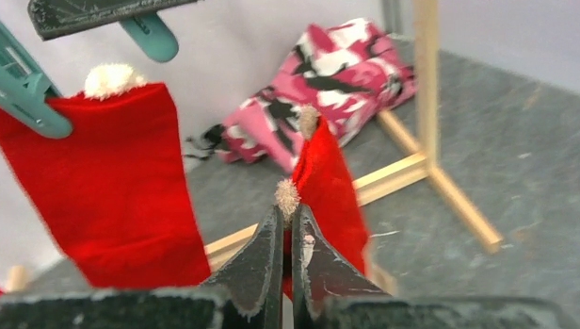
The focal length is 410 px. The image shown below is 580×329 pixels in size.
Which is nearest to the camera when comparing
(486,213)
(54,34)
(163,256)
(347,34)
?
(54,34)

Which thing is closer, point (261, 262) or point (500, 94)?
point (261, 262)

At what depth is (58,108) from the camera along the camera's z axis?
0.174m

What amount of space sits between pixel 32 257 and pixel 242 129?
0.372m

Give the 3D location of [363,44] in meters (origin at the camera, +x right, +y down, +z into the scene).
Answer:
(0.121, -0.195, 0.662)

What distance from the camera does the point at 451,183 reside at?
1.634 ft

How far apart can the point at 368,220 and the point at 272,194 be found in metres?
0.149

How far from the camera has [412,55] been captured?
2.445 feet

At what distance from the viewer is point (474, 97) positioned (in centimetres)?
62.6

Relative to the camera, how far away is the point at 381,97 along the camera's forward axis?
61.7 cm

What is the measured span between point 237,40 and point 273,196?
0.867 ft

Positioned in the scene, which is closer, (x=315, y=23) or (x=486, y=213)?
(x=486, y=213)

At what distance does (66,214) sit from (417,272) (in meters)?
0.368

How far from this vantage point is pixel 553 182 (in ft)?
1.600

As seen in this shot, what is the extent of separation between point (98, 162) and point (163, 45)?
67 millimetres

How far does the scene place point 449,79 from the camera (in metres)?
0.673

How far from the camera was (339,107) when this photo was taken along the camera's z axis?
0.620 meters

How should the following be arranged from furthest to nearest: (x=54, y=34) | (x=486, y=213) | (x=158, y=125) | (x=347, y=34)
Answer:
(x=347, y=34) → (x=486, y=213) → (x=158, y=125) → (x=54, y=34)

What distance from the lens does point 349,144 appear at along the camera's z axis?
2.048 feet

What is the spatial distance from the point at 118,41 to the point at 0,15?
0.437 ft

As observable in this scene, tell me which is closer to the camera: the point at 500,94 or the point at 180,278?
the point at 180,278

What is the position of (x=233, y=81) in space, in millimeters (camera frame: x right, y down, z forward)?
(-95, -140, 691)

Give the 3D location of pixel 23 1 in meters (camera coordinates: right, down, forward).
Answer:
(-0.315, -0.192, 0.480)
